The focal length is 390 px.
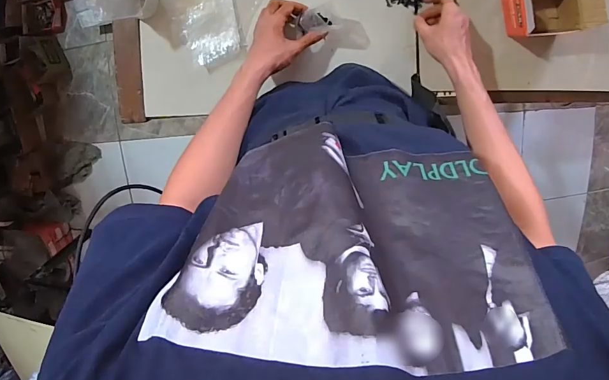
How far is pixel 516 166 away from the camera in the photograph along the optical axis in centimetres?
40.9

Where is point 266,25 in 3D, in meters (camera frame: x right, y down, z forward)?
(-0.056, -0.238, 0.532)

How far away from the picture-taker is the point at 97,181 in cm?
148.3

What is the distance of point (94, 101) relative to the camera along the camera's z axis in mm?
1411

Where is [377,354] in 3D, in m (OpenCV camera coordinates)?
(0.034, 0.079, 0.172)

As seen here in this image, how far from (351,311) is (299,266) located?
0.147ft

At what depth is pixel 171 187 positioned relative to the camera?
0.40 meters

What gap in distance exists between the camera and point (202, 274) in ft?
0.71

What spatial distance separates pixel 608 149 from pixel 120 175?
2.15 m

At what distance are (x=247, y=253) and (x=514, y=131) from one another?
4.840ft

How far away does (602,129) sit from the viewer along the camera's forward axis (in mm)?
1342

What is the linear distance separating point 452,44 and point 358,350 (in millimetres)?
433

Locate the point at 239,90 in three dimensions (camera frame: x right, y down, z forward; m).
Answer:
(-0.083, -0.125, 0.482)

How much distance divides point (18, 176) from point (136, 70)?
4.110ft

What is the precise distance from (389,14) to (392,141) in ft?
1.15

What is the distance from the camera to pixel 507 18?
1.808 ft

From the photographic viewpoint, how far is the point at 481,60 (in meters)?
0.59

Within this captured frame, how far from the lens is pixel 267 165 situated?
0.30 meters
